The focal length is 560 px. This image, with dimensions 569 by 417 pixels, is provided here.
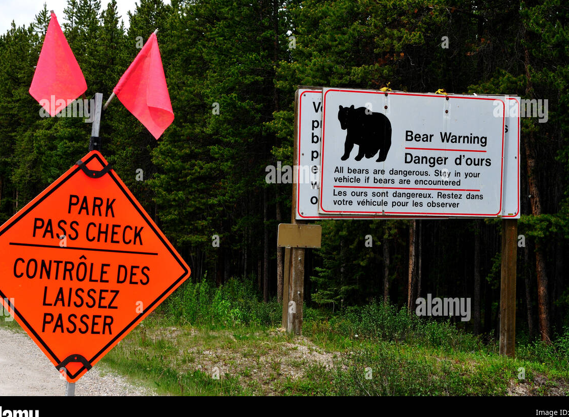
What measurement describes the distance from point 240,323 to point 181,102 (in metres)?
18.6

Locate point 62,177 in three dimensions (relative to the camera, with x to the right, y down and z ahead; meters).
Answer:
(-1.67, -0.23, 4.26)

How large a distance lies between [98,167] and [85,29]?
4311 centimetres

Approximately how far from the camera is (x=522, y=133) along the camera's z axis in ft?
57.8

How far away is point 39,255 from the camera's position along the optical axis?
13.9 feet

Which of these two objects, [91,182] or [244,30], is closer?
[91,182]

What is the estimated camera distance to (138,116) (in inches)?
188

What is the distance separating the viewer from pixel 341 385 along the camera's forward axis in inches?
276

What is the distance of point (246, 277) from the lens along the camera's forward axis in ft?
99.2

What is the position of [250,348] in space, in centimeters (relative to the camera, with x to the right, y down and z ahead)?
(-53, 223, 898)

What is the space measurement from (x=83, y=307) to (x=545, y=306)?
16452mm

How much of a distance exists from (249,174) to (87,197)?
22.0m

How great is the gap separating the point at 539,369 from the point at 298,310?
3894 millimetres

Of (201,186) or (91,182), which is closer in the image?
(91,182)

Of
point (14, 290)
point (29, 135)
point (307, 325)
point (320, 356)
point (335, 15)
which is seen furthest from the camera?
point (29, 135)

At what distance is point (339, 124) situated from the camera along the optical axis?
9.52 meters

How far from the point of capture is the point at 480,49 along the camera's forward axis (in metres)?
17.1

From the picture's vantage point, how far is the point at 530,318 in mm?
21666

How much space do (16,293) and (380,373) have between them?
180 inches

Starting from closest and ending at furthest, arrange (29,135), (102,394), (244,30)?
(102,394)
(244,30)
(29,135)

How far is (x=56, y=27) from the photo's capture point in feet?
14.8

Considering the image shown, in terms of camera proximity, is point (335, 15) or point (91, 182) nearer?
point (91, 182)

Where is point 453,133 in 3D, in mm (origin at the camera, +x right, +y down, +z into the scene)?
(2943, -1312, 9702)
